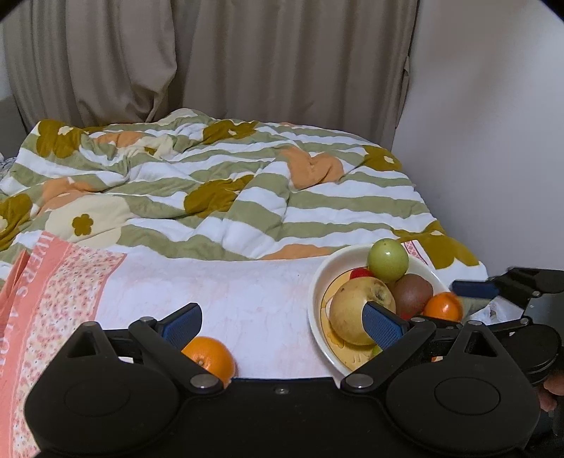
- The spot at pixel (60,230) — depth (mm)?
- Somewhere near 527 millimetres.
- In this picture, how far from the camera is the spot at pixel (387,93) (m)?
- Roughly 1.093 metres.
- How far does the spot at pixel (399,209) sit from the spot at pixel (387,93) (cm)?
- It's about 75.7 centimetres.
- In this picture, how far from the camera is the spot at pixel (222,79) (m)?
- It's 1.080 metres away.
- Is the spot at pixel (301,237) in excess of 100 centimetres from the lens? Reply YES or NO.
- NO
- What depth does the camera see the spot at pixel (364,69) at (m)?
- The camera is 1.055 metres from the spot at pixel (364,69).
